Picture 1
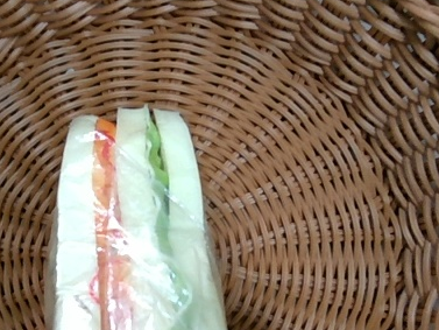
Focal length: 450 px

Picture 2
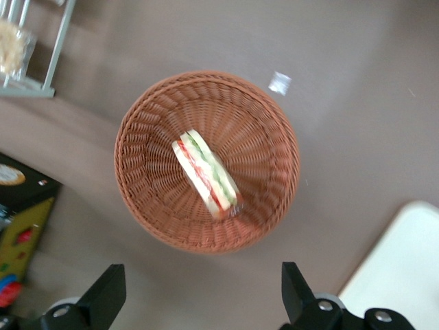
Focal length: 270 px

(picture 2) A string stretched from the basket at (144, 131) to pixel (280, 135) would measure 0.222 m.
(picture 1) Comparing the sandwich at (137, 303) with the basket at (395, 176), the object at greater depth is the basket.
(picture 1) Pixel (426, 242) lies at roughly 0.198 m from the camera.
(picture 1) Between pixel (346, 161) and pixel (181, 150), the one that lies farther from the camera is pixel (346, 161).
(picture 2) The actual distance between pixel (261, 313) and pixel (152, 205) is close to 0.311 m.
